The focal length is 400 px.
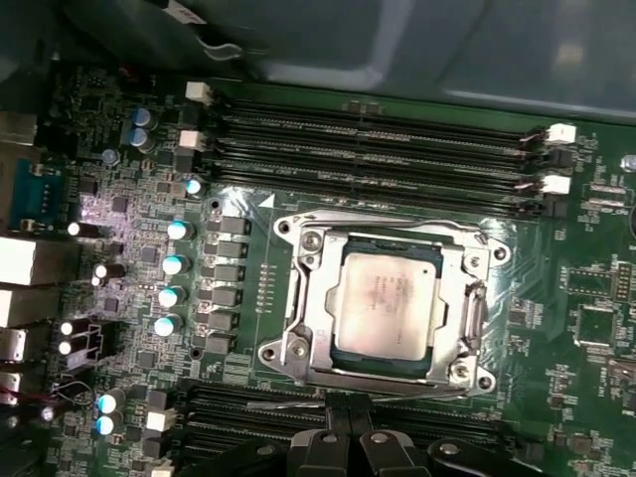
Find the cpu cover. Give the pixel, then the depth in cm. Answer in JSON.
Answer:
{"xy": [320, 294], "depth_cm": 16.6}

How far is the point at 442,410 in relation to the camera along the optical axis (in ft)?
0.554

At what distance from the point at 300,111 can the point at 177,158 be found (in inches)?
2.20

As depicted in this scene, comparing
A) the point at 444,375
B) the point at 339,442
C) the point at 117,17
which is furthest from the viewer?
the point at 444,375

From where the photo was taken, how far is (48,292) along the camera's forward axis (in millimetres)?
166

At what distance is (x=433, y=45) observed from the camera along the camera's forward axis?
0.132 metres

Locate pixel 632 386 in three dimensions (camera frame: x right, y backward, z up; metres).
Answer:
(0.136, -0.167, -0.061)

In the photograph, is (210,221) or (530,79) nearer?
(530,79)

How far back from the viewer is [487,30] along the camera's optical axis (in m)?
0.121

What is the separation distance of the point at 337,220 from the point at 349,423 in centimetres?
8.1

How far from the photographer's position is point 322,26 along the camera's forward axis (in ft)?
0.445

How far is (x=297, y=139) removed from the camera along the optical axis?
17.2cm

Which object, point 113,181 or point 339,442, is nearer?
point 339,442

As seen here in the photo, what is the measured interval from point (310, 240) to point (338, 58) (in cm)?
7.4

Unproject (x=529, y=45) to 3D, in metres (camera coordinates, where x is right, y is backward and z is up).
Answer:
(0.069, -0.126, 0.064)

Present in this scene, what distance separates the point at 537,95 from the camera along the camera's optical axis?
159 mm

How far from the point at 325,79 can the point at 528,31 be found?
0.265ft

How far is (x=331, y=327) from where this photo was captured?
0.165 meters
